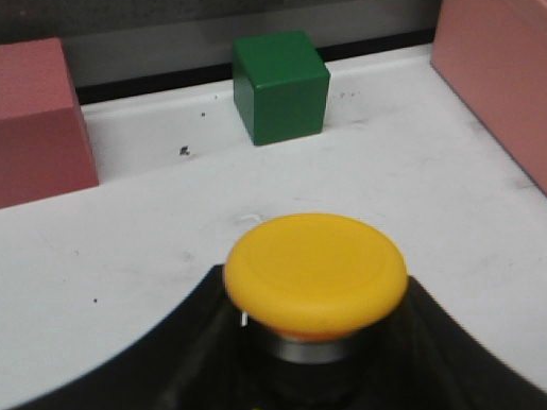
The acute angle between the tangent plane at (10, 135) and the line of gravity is 1 degree.
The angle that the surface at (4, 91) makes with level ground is 1 degree.
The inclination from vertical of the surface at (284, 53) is 87 degrees.
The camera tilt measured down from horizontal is 52 degrees.
